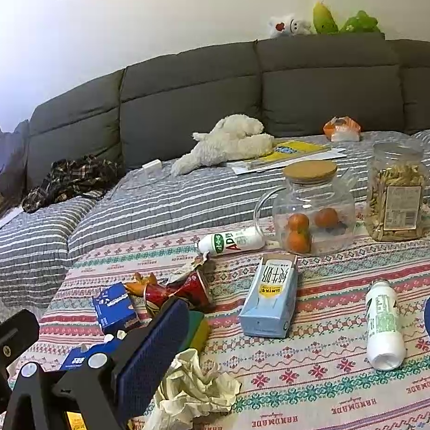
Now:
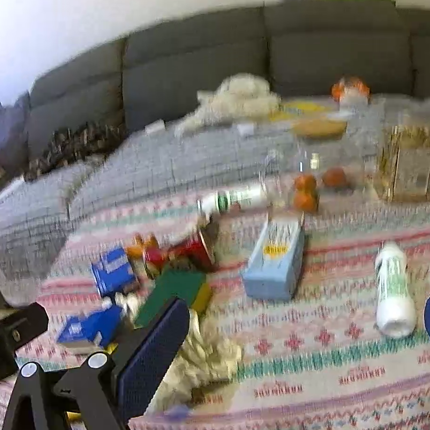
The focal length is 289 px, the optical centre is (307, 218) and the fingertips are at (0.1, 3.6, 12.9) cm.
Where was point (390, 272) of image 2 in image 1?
[379, 309]
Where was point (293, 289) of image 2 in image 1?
[287, 327]
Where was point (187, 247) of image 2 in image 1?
[185, 286]
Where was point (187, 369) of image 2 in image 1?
[188, 401]
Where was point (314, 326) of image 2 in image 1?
[308, 361]
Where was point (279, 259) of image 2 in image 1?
[274, 297]
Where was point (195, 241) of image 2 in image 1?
[192, 279]
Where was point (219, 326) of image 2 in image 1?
[218, 362]
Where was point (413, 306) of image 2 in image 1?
[401, 340]
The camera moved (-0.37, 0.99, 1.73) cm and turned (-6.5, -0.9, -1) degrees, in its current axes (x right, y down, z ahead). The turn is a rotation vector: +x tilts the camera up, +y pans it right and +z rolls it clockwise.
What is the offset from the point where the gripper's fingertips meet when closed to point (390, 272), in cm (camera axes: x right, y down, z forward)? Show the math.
In image 1: (379, 309)
Lens distortion: too large to triangulate
Depth by eye ≈ 27.3 cm
Right of the camera ≈ 8.2 cm
Down from the camera ≈ 5.4 cm
Offset = (right, down, depth) - fingertips = (8.2, 5.4, 27.3) - (0.1, 3.6, 12.9) = (8.1, 1.8, 14.4) cm
Would the fingertips close on that exact spot? no
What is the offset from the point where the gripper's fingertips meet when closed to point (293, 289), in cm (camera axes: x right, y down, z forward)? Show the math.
In image 1: (287, 327)
Lens distortion: small
Corrected for the turn = (287, 327) rotated by (6.5, 0.9, 1) degrees = (291, 291)
Shift in x = 291 - 293 = -2 px, too small to triangulate
Depth by eye ≈ 29.9 cm
Right of the camera ≈ -1.5 cm
Down from the camera ≈ 7.5 cm
Offset = (right, down, depth) - fingertips = (-1.5, 7.5, 29.9) - (0.1, 3.6, 12.9) = (-1.6, 3.9, 17.0) cm
Would the fingertips close on that exact spot? no
